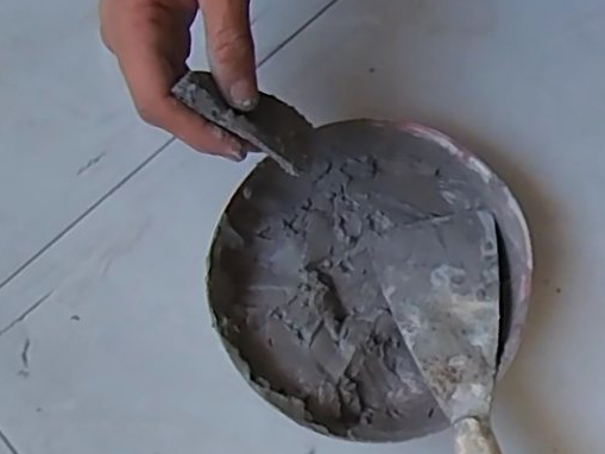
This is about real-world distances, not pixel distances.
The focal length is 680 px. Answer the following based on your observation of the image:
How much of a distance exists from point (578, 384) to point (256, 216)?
8.12 inches

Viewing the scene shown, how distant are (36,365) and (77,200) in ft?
0.34

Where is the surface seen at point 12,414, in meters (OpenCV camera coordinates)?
(-0.165, 0.107, 0.388)

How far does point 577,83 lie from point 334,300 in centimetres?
20.9

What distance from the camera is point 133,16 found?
0.29m

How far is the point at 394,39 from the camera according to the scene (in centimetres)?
44.1

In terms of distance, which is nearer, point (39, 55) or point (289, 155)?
point (289, 155)

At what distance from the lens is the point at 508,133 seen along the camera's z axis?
428mm

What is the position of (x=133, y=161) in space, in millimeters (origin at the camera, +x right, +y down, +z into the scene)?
(-106, -42, 429)

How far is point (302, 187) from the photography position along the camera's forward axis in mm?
412

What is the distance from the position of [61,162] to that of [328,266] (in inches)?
7.09

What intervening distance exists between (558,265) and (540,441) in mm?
101

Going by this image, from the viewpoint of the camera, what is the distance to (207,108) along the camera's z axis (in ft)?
1.00

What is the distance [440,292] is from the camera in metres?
0.38

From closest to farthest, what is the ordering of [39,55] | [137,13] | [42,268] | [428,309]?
[137,13] → [428,309] → [42,268] → [39,55]

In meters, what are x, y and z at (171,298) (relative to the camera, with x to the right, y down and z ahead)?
(-0.078, 0.043, 0.408)

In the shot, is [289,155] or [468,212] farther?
[468,212]

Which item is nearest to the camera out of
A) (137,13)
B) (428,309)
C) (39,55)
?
(137,13)

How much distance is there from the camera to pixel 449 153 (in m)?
0.39

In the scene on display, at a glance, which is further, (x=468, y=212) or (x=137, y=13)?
(x=468, y=212)

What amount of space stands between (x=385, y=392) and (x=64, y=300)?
0.20 metres

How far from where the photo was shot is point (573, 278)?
1.323 feet

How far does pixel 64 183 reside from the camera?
42.5 cm
